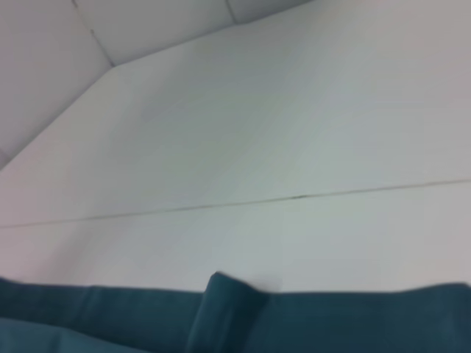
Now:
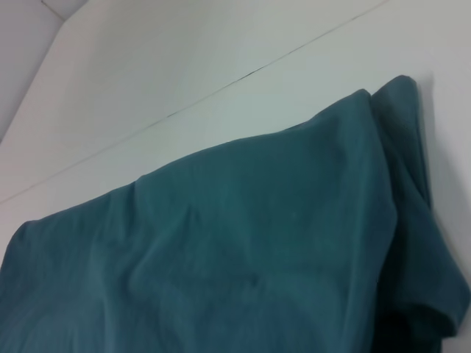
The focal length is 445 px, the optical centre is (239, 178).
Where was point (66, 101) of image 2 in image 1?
[90, 147]
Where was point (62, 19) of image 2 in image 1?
[112, 64]
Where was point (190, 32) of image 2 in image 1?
[242, 128]
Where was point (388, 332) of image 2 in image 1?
out of view
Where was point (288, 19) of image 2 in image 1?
[354, 155]
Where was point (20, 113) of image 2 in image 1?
[38, 141]
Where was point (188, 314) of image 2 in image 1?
out of view
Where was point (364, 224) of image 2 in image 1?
out of view
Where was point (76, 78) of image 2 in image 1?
[108, 128]
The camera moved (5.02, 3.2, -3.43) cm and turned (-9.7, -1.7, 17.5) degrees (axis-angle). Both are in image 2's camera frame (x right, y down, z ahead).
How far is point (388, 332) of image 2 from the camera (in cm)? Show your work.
Match in image 1: out of view, so can't triangulate
Estimated depth: about 22.5 cm
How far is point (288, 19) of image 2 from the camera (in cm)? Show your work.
Match in image 1: (354, 155)
Lens distortion: small
Corrected for the turn = (354, 155) rotated by (9.7, 1.7, -17.5) degrees = (347, 41)
Shift in x = 347 - 288 = 59 px
Pixels from centre = 347 - 239 = 108 px
Depth = (focal length * move right - pixels from centre * move ahead) / shift = (445 * 5.02 - 108 * (-3.43)) / 59 = (2233.9 - (-370.44)) / 59 = 2604.34 / 59 = 44.1 cm
